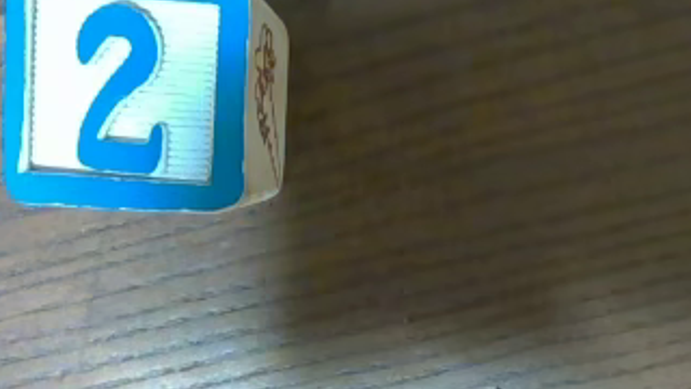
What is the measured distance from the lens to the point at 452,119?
120mm

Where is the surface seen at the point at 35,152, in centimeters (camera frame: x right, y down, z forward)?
(-3.8, -0.5, 9.5)

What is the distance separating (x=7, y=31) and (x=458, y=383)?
8.5 centimetres

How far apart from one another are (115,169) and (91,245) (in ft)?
0.12

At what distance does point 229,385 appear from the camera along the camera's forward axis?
125mm

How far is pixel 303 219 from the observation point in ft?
0.40

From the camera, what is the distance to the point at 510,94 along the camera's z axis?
11.9 cm

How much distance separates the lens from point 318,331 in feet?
0.40

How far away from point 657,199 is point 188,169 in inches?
3.08

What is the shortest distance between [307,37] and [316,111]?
12 millimetres

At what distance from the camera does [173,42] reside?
0.09 metres

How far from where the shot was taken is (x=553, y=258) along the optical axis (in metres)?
0.12

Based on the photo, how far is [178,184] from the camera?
9.4 centimetres

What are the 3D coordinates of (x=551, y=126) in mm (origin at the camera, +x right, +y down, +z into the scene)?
(36, -12, 118)

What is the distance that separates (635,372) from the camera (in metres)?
0.12

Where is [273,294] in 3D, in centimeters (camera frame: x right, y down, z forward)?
(-1.2, 1.7, 12.3)

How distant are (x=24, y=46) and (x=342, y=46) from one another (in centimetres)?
4.7

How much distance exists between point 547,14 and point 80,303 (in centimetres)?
9.3
